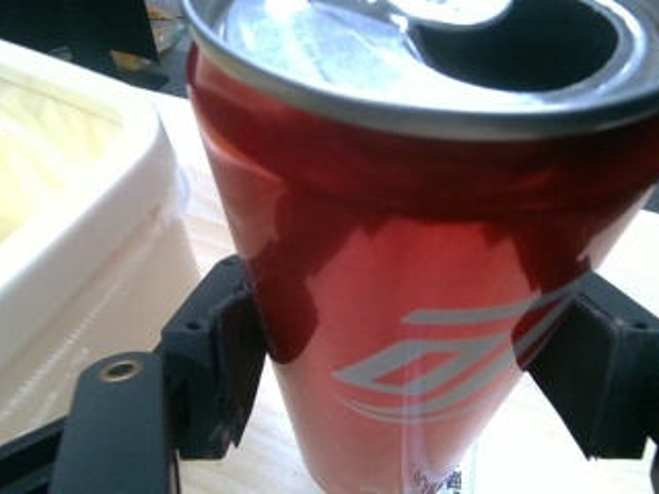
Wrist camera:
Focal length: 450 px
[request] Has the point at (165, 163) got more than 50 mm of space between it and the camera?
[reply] Yes
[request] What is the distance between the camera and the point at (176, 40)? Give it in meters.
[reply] That's 1.720 m.
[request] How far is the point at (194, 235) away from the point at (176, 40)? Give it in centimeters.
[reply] It's about 169.8 cm.
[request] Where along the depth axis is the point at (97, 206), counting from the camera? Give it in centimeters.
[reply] I'd say 10.7 cm.
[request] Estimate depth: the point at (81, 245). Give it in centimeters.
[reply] Roughly 10.6 cm from the viewpoint.
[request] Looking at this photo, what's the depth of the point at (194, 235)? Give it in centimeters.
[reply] Depth: 29.4 cm.
